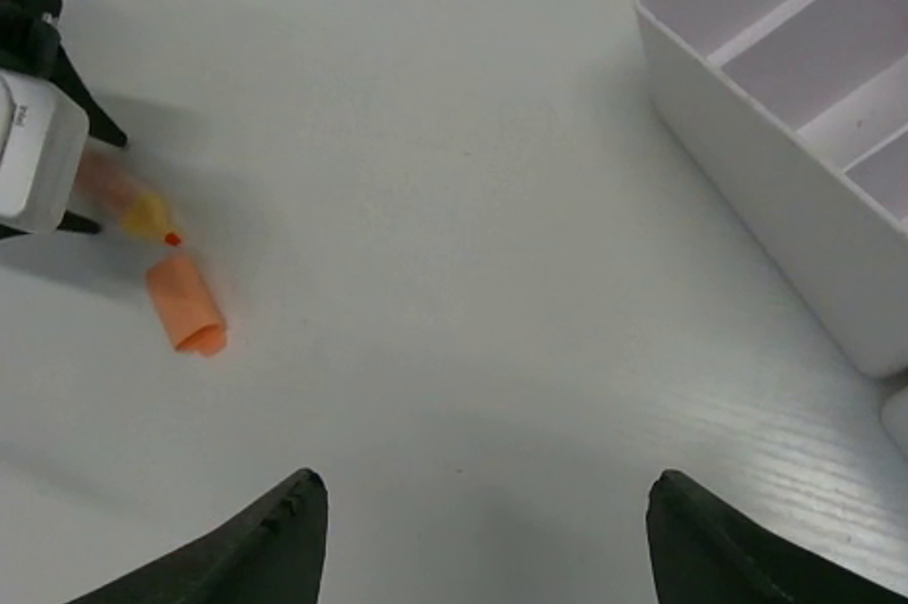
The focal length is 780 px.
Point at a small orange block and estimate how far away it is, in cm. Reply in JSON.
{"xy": [179, 293], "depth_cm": 33.5}
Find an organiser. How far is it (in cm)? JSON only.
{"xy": [887, 62], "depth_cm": 28.2}
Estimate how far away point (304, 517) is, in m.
0.130
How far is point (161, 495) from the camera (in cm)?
34.1
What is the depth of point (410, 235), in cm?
32.9
